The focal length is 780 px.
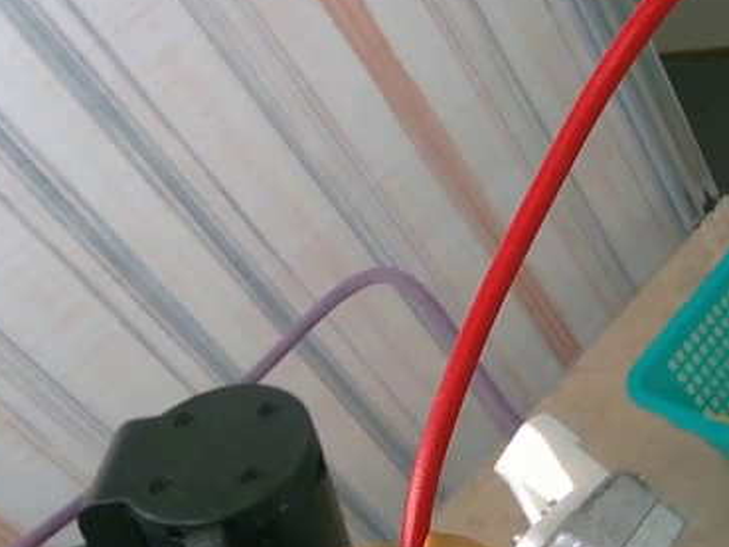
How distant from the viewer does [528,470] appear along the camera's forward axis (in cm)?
22.1

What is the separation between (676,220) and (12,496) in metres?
0.769

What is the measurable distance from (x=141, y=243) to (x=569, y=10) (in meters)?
0.498

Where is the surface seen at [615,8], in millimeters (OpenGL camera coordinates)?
(265, 279, -812)

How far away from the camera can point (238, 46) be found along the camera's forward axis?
0.678 meters

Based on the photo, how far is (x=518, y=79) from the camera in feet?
2.643

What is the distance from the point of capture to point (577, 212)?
2.855ft

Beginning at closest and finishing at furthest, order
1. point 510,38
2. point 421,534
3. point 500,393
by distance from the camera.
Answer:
point 421,534 < point 510,38 < point 500,393

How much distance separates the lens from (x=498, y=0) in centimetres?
77.8

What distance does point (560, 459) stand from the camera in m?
0.213

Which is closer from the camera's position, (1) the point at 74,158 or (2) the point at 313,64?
(1) the point at 74,158

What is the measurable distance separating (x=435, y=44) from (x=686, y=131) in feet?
1.086

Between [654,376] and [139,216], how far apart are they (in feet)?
1.445

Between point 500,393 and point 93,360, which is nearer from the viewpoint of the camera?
point 93,360

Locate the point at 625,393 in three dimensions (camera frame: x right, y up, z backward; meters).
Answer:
(0.253, -0.117, -0.737)

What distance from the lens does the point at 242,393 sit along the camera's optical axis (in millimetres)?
248

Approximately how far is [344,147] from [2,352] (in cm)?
34.1

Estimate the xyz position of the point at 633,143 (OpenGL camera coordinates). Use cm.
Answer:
(31.0, 15.0, -88.3)

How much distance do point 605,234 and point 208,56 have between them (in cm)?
48.9

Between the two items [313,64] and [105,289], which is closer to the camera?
[105,289]

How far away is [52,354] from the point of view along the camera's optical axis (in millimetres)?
652

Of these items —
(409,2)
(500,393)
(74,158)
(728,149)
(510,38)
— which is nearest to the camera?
(74,158)

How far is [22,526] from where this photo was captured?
664 millimetres
